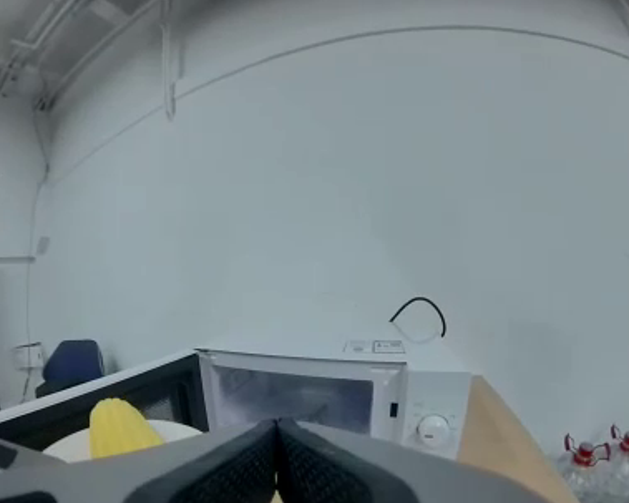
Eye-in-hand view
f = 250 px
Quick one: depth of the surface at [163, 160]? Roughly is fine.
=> 1.10 metres.
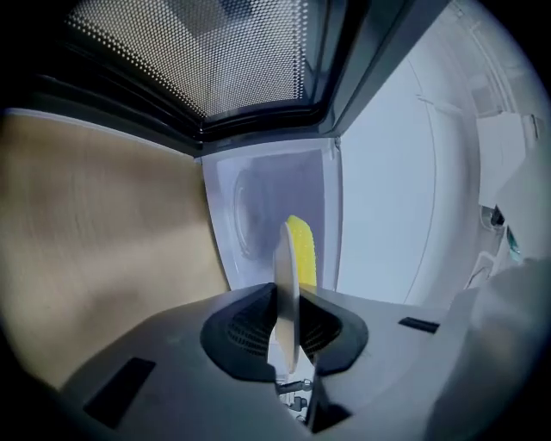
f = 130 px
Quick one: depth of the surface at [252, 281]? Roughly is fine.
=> 0.27 metres.
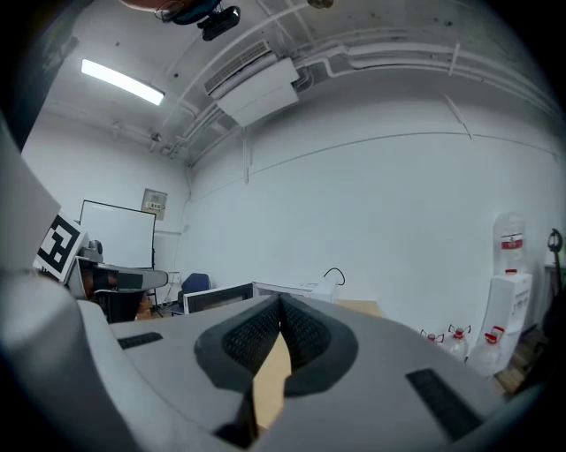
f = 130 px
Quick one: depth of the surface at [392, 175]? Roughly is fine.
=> 0.84 metres.
